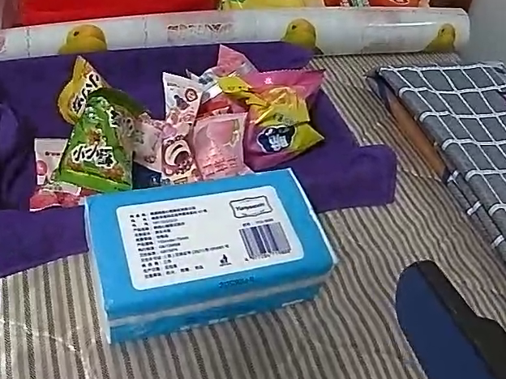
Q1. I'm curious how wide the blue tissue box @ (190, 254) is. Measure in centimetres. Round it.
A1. about 10cm

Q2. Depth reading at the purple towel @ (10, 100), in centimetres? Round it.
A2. about 48cm

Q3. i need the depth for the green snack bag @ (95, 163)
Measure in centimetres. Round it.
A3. about 37cm

